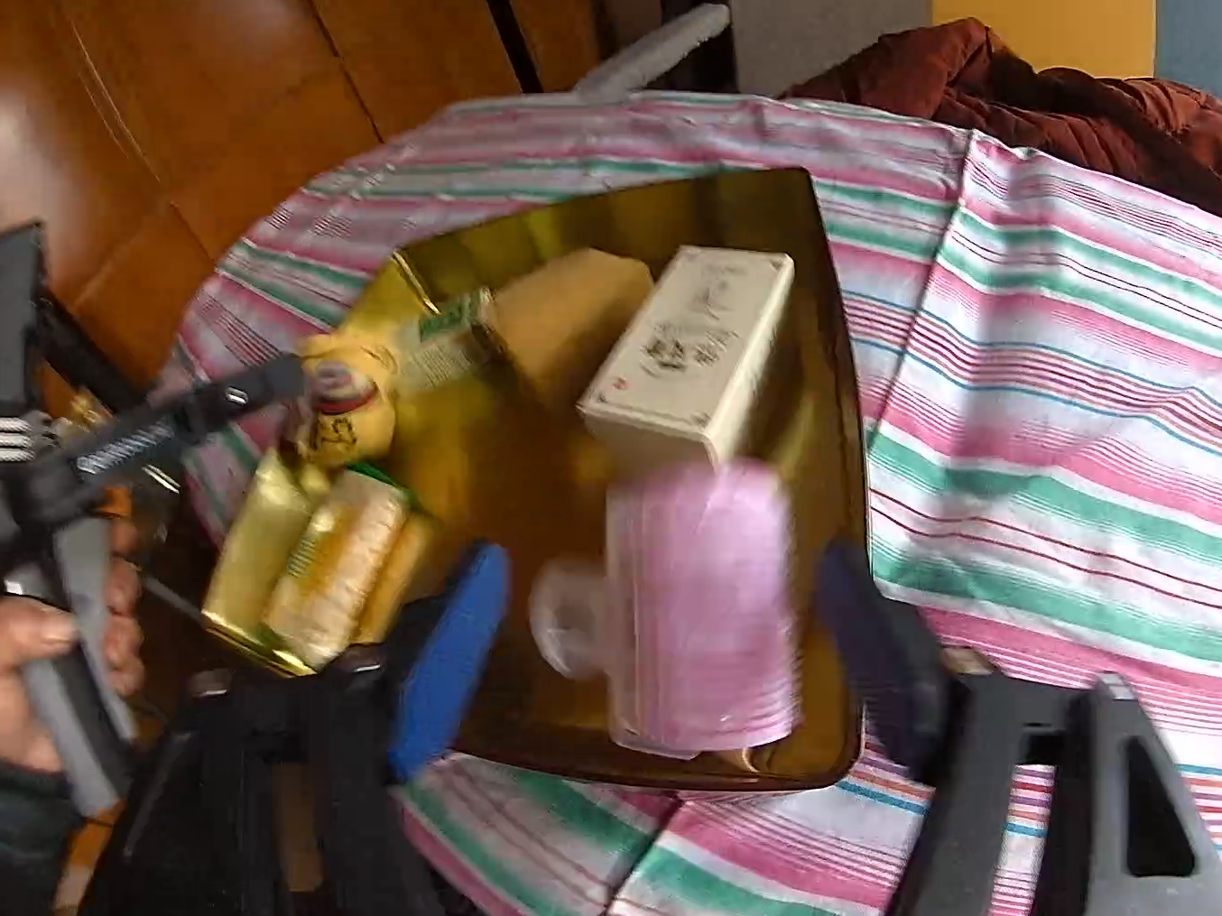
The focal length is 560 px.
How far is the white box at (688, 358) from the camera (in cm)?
21.4
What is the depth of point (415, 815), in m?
0.161
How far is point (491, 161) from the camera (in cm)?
52.4
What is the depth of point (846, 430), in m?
0.171
